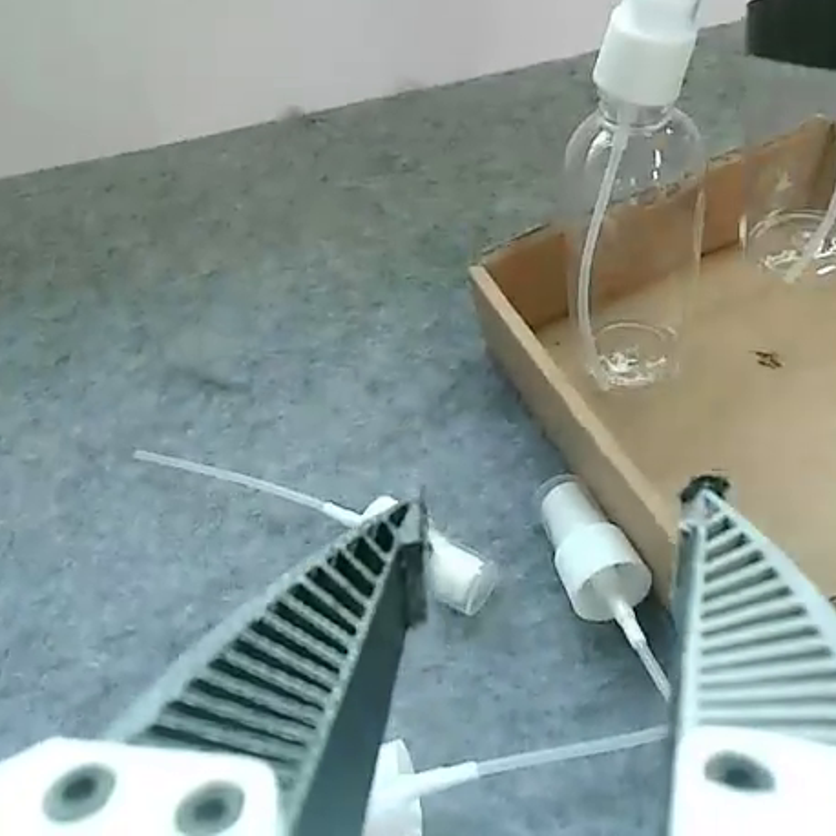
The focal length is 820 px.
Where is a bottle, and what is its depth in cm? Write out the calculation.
Location: (637, 161)
Opposite edges: (565, 169), (703, 178)
Apparent size = √((703 - 565)² + (178 - 169)²) = 138 px
True size ≈ 4.0 cm
Distance from the camera = focal length × true size / apparent size = 820 × 4.0 / 138 = 23.8 cm
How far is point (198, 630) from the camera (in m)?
0.25
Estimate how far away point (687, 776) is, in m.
0.07
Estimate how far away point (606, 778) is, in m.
0.21
